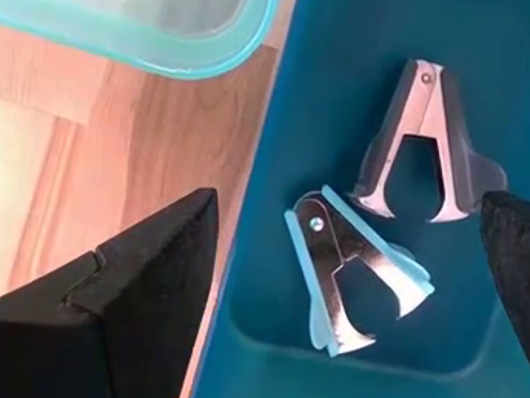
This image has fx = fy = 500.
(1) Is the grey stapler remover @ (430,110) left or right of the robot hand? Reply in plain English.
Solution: The grey stapler remover @ (430,110)? right.
